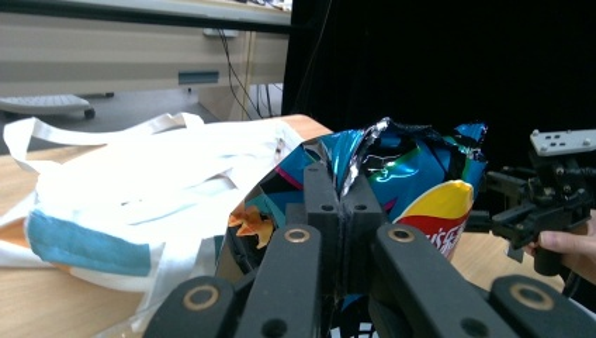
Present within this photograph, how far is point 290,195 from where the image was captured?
0.141 metres

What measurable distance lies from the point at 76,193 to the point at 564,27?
4.166 feet

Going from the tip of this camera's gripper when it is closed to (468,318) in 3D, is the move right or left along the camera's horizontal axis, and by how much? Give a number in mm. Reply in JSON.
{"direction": "right", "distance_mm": 18}

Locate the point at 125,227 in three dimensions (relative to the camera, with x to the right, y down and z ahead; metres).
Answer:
(-0.198, 0.067, 0.349)

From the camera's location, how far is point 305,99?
5.224ft

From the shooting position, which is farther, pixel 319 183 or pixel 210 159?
pixel 210 159

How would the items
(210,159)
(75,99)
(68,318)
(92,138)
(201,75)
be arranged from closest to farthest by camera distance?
(68,318) < (210,159) < (92,138) < (201,75) < (75,99)

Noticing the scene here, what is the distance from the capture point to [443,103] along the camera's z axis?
1.243 meters

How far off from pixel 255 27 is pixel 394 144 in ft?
4.122

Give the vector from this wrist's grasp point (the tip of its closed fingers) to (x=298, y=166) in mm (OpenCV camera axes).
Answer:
(-9, -9, 26)

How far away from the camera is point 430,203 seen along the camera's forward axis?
12.2cm

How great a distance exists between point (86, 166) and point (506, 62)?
1.238 m

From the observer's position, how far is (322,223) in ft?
0.265

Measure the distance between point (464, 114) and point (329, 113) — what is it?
716 mm

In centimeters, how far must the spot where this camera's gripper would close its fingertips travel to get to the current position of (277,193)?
3.9

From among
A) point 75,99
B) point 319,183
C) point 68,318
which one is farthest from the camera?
point 75,99

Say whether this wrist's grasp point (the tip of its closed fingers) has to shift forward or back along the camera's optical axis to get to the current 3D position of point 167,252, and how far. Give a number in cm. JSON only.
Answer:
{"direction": "forward", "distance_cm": 10.2}

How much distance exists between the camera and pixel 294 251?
0.216ft

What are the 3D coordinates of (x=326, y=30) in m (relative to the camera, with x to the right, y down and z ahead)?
(0.131, -0.641, 1.406)

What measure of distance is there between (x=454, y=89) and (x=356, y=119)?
0.515m

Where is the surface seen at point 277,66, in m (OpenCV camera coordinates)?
(-0.119, -0.586, 1.750)

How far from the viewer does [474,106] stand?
1.154 m

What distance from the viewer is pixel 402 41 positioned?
131.9 centimetres

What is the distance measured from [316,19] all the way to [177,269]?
1.397 meters

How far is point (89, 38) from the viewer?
118.5 centimetres

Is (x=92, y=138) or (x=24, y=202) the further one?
(x=92, y=138)

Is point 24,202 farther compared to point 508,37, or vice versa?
point 508,37
